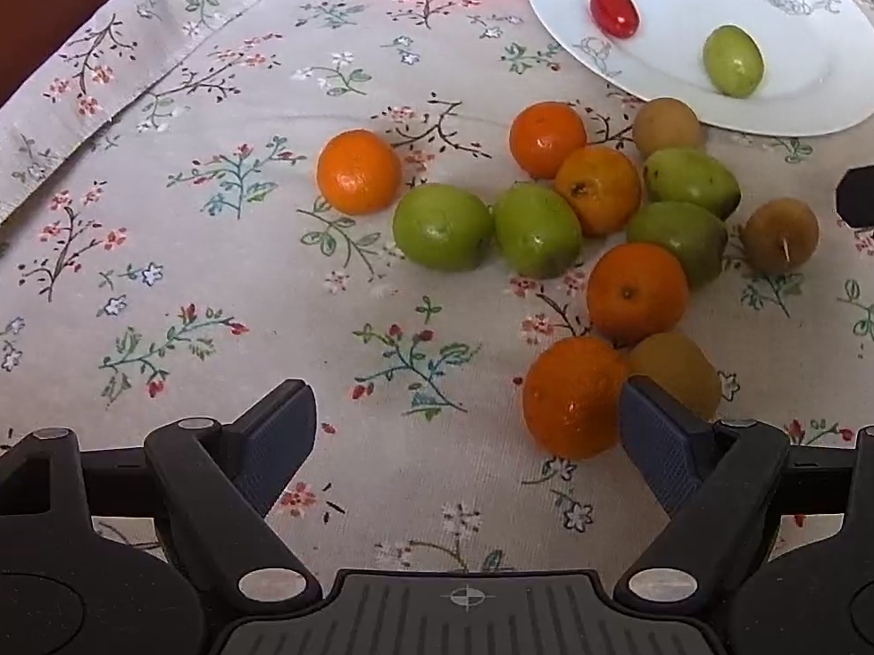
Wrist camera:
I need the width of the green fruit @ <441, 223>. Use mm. 33 mm
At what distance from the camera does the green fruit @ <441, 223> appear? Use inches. 8.4 in
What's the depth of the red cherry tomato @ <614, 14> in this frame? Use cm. 30.3 cm
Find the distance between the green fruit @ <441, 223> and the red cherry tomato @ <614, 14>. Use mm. 157 mm
